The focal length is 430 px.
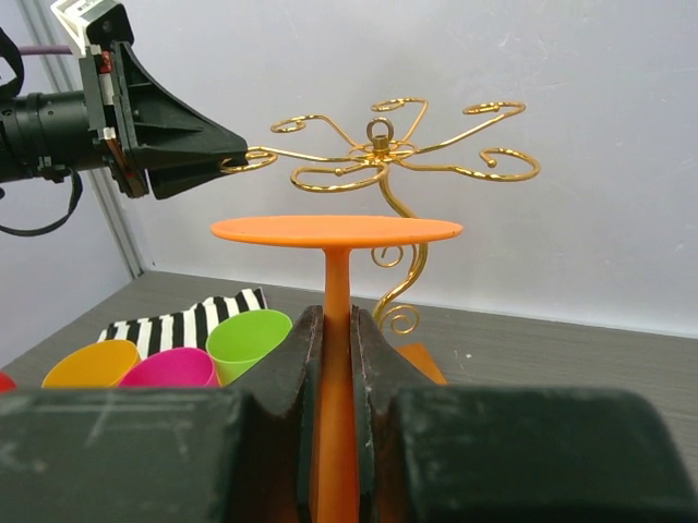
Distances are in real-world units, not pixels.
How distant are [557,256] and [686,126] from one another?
0.689 ft

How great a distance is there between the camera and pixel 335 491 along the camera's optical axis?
121 millimetres

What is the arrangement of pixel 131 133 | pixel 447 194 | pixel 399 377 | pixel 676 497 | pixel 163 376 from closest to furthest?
pixel 676 497 → pixel 399 377 → pixel 131 133 → pixel 163 376 → pixel 447 194

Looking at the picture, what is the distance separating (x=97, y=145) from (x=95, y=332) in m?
0.578

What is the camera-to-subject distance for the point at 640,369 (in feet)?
1.723

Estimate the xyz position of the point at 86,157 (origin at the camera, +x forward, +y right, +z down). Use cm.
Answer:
(30.6, -18.5, -7.9)

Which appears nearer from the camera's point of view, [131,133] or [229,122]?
[131,133]

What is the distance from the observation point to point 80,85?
2.594ft

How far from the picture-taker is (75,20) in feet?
1.012

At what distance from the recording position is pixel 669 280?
568mm

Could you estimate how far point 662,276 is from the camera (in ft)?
1.862

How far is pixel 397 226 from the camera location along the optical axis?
13.0 centimetres

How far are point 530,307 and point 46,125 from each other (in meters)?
0.636

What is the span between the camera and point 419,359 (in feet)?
1.841

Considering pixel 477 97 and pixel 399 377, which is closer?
pixel 399 377

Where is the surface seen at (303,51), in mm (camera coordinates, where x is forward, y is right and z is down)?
(611, -57, -308)

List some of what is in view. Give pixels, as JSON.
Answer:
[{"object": "orange plastic wine glass", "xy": [336, 229]}]

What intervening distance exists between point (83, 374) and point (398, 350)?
1.213ft
